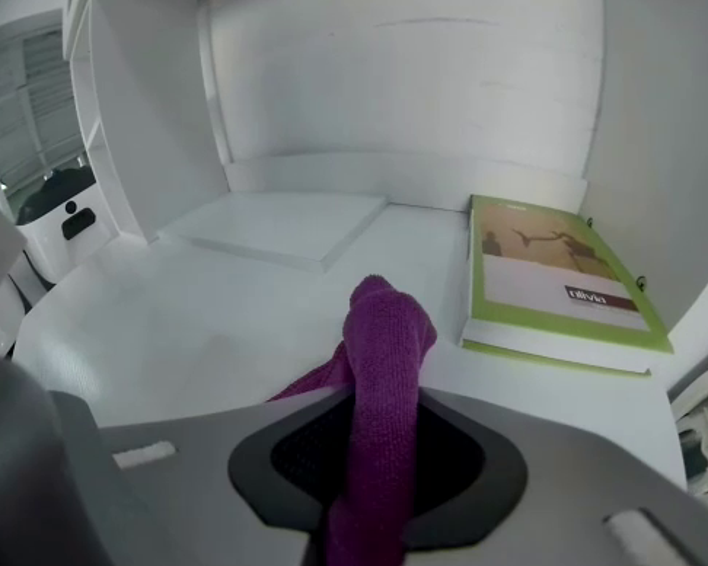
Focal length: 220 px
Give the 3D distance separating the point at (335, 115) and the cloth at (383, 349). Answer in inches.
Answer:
Approx. 14.8 in.
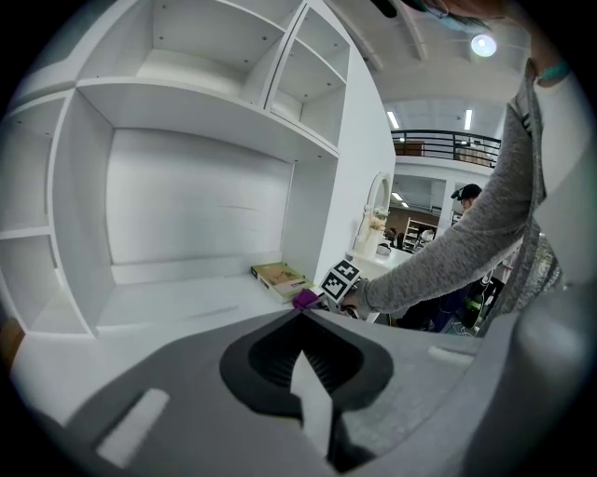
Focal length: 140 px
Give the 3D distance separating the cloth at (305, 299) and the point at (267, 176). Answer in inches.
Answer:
Approx. 19.4 in.
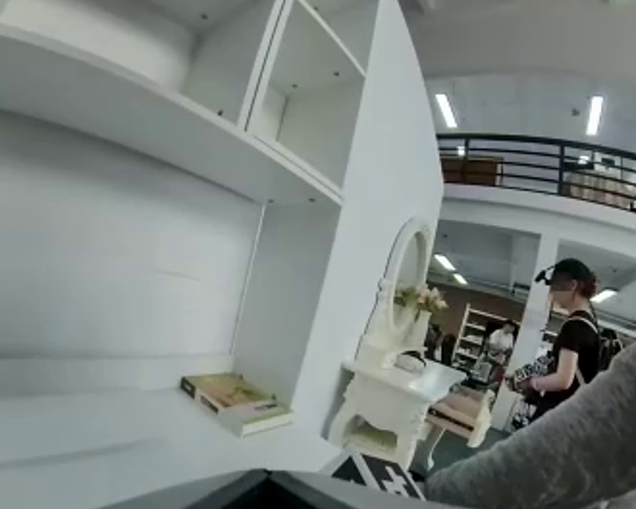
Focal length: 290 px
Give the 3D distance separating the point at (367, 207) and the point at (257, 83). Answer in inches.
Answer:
Approx. 34.1 in.
